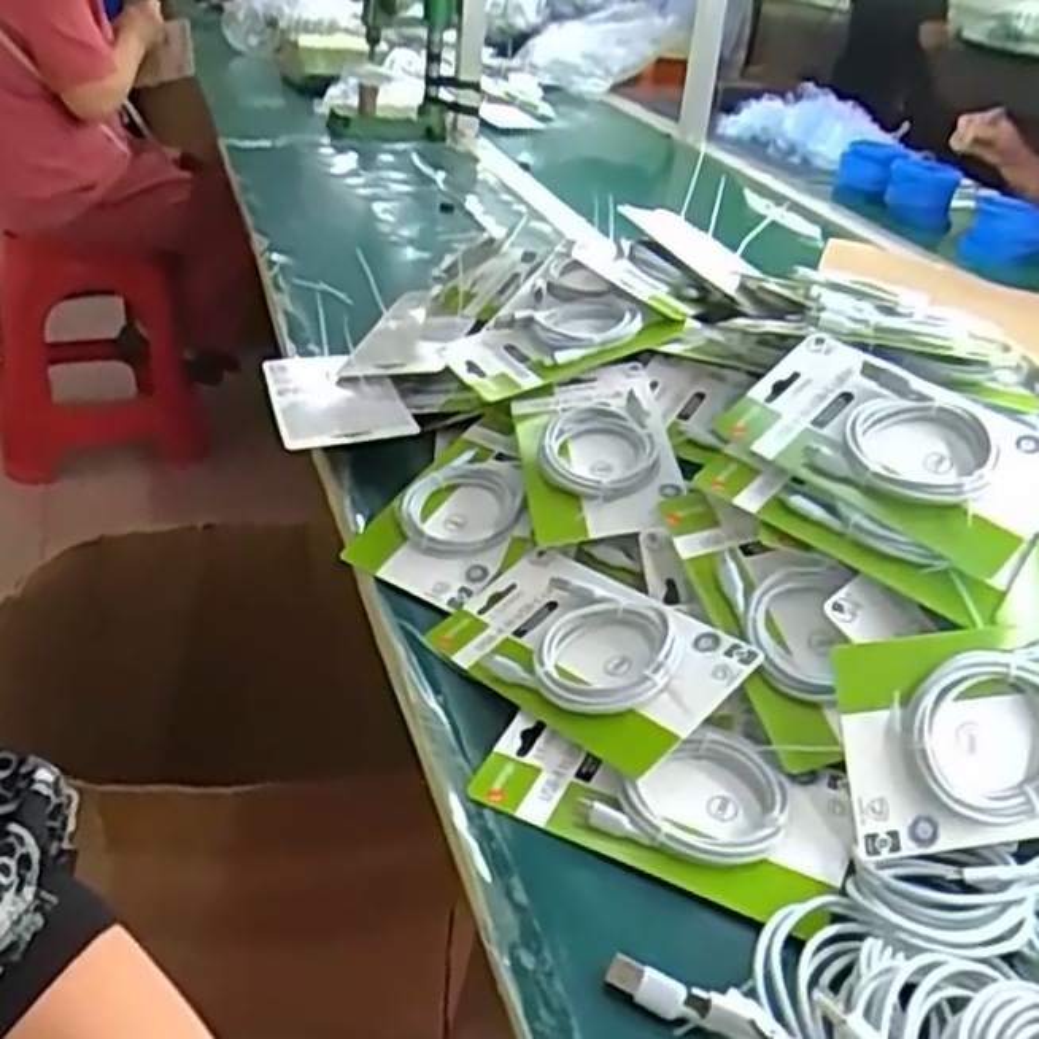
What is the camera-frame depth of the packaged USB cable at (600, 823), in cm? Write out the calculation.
Opposite edges: (469, 780), (850, 859)
Physical span across the line of sight ≈ 19.2 cm
Span in pixels = √((850 − 469)² + (859 − 780)²) = 389 px
Focal length ≈ 1070 px
Depth = focal length × physical span / span in pixels = 1070 × 19.2 / 389 = 52.8 cm
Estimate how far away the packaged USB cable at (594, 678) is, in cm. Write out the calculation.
Opposite edges: (487, 585), (703, 722)
Physical span across the line of sight ≈ 14.3 cm
Span in pixels = √((703 − 487)² + (722 − 585)²) = 256 px
Depth = focal length × physical span / span in pixels = 1070 × 14.3 / 256 = 59.8 cm
